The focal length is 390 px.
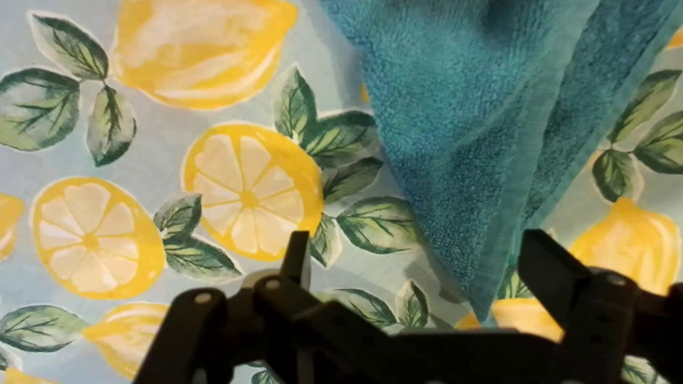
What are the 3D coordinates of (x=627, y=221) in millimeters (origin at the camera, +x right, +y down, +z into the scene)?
(156, 14, 216)

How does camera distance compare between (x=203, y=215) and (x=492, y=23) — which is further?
(x=203, y=215)

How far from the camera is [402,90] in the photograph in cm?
18.9

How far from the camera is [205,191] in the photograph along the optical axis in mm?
213

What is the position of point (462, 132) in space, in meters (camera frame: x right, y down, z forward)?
(0.059, -0.031, 0.195)

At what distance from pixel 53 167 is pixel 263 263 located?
4.82 inches

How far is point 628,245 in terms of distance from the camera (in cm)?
22.1

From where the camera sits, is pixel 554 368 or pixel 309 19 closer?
pixel 554 368

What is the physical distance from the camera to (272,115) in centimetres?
19.7

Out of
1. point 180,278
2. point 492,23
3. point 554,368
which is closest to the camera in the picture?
point 554,368

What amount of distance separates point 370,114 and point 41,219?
0.19 meters

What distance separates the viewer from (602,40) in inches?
7.17

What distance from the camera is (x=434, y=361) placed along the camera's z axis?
0.08 meters

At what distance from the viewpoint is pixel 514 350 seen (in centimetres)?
9.0

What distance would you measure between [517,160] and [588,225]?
6.1 centimetres

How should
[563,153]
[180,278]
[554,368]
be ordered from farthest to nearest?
[180,278] → [563,153] → [554,368]

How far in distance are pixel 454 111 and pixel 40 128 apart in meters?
0.21

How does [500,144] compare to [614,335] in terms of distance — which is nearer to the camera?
[614,335]

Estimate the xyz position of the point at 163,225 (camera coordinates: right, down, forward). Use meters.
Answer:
(-0.103, 0.018, 0.222)

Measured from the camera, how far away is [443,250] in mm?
217

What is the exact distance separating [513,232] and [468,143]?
0.06 m

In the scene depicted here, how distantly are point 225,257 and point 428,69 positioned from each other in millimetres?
152

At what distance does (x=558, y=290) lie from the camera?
0.434 ft
